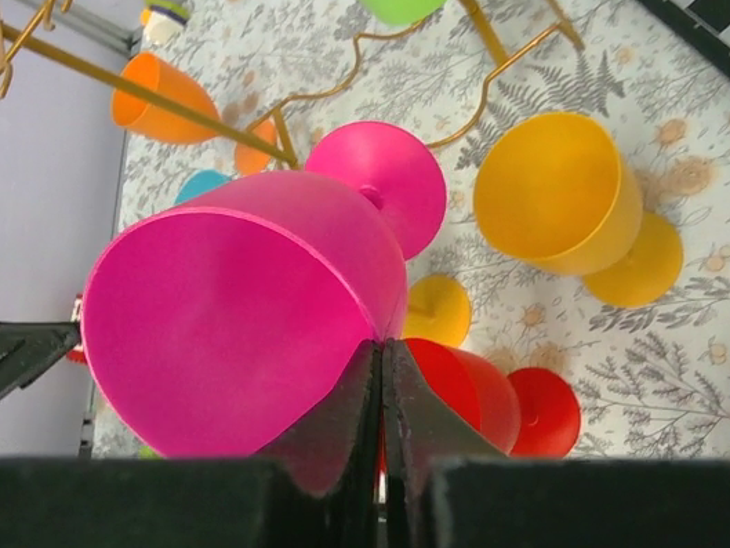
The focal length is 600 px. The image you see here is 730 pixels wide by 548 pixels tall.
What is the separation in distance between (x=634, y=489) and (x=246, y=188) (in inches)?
5.24

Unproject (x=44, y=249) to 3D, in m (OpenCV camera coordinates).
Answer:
(-0.484, -0.037, 0.916)

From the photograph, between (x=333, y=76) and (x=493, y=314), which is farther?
(x=333, y=76)

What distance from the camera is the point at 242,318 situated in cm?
20.0

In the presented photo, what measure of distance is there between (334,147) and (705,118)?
298 mm

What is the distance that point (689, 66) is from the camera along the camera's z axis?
17.32 inches

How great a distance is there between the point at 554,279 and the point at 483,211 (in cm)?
16.4

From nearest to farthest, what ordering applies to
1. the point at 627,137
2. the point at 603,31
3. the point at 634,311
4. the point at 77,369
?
the point at 634,311
the point at 627,137
the point at 603,31
the point at 77,369

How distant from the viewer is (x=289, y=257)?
21.2 cm

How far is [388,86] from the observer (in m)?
0.628

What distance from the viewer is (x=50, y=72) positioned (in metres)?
0.960

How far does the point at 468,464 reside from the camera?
34 millimetres

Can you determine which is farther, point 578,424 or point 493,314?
point 493,314

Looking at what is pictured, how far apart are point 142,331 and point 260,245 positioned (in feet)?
0.161

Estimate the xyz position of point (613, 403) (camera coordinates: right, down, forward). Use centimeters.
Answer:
(18.1, 9.4, 42.6)

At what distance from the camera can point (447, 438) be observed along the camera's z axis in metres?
0.084

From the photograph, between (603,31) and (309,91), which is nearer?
(603,31)

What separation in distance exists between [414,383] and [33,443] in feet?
3.037

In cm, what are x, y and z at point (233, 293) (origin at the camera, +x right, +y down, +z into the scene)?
(-4.3, 0.6, 19.9)

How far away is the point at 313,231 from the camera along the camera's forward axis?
140 mm

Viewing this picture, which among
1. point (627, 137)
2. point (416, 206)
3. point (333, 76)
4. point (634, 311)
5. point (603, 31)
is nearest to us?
point (416, 206)

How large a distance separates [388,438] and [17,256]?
0.951 metres

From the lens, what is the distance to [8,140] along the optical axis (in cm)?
89.7
